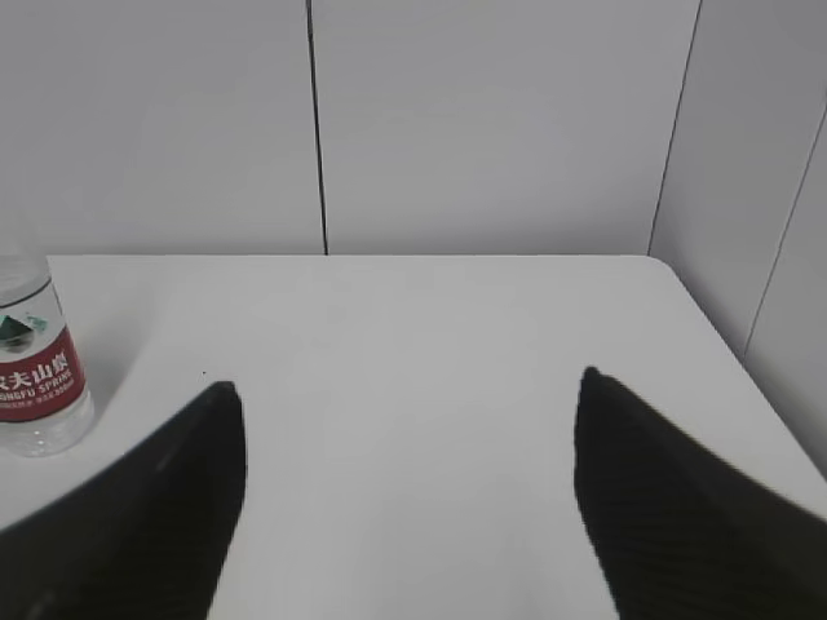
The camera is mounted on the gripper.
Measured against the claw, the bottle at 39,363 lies left.
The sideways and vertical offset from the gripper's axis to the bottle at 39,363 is 23.6cm to the left and 14.3cm down.
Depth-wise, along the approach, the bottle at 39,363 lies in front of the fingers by 26.4cm.
